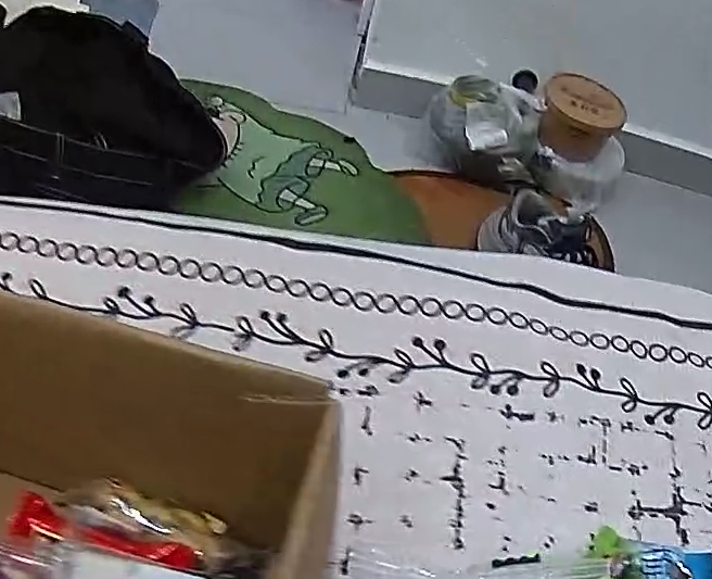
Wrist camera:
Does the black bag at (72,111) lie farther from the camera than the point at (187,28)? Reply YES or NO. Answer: NO.
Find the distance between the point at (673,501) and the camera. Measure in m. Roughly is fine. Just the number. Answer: 0.33
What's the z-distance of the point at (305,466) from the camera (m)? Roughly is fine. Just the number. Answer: 0.25
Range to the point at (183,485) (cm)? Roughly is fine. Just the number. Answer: 27
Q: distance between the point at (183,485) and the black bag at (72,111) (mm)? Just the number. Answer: 800
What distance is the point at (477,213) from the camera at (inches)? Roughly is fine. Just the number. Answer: 47
